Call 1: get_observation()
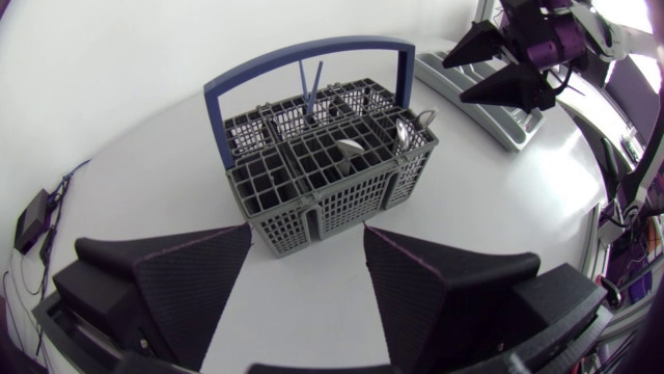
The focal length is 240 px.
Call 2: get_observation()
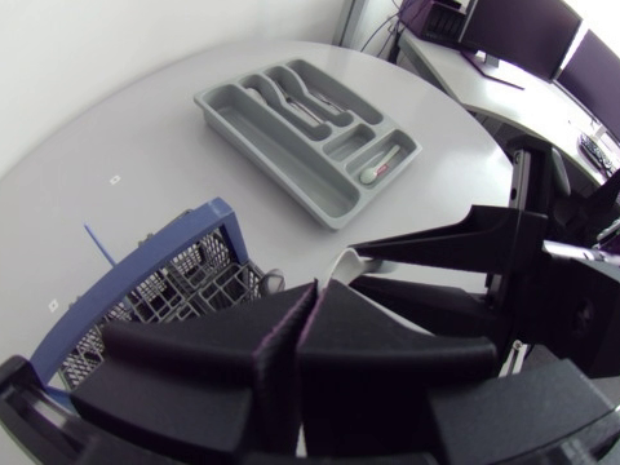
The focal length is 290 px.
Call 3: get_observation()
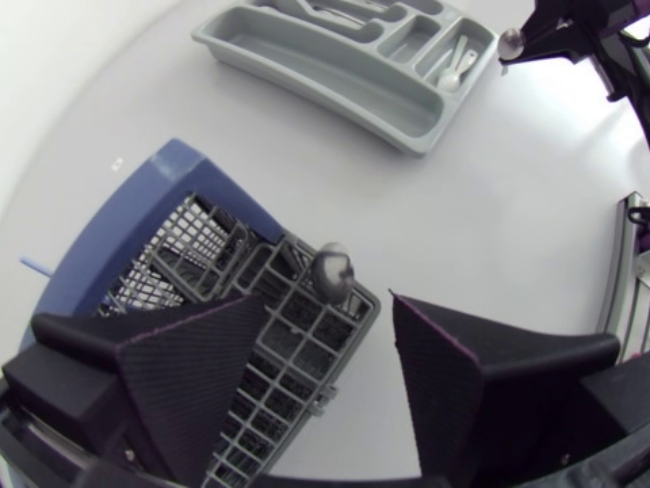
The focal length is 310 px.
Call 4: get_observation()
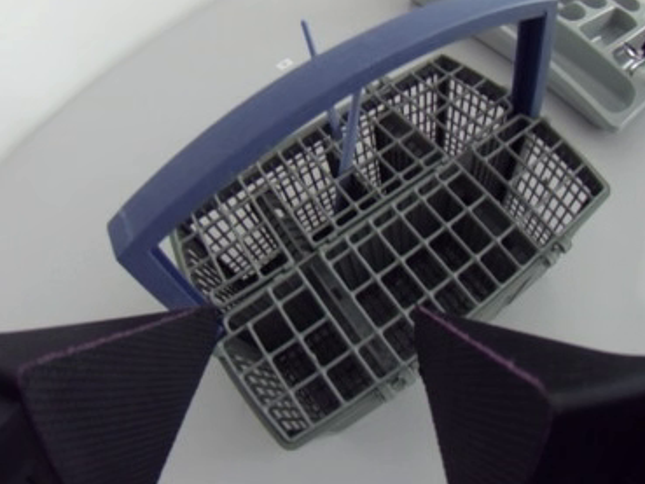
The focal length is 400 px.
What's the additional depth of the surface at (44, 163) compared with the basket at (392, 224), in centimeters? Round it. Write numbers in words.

Twenty-eight centimetres.

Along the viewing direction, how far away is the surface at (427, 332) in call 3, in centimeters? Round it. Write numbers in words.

Seven centimetres.

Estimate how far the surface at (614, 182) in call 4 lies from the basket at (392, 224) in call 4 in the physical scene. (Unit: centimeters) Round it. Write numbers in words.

Twenty-seven centimetres.

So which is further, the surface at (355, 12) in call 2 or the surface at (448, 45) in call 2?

The surface at (448, 45) in call 2.

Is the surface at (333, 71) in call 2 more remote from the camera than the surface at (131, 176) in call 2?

Yes.

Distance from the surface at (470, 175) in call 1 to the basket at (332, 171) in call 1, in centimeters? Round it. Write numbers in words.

Twenty-eight centimetres.

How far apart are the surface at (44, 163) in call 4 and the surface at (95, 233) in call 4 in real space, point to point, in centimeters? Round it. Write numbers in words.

Twenty-one centimetres.

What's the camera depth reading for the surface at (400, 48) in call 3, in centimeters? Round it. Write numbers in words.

Thirty-four centimetres.

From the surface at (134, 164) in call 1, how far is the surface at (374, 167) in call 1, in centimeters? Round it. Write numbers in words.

Forty-nine centimetres.

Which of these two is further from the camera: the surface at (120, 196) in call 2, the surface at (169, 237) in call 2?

The surface at (120, 196) in call 2.

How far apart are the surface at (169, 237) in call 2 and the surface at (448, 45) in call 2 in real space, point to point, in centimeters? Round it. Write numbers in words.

One hundred thirty-nine centimetres.

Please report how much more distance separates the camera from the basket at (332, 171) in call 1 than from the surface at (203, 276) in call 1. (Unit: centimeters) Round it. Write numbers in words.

Sixteen centimetres.

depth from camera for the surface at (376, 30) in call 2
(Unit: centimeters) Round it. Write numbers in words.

One hundred seventeen centimetres.

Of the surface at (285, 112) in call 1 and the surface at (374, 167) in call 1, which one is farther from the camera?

The surface at (285, 112) in call 1.

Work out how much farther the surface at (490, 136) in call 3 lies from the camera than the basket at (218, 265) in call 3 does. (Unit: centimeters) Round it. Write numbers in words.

Fifteen centimetres.

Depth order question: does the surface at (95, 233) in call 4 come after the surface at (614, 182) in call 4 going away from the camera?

Yes.

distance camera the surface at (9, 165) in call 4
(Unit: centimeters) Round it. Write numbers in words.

Fifty-one centimetres.

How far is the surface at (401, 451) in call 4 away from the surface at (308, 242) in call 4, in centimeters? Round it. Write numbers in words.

Seventeen centimetres.

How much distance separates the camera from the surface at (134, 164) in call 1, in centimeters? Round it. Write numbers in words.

Thirty-nine centimetres.

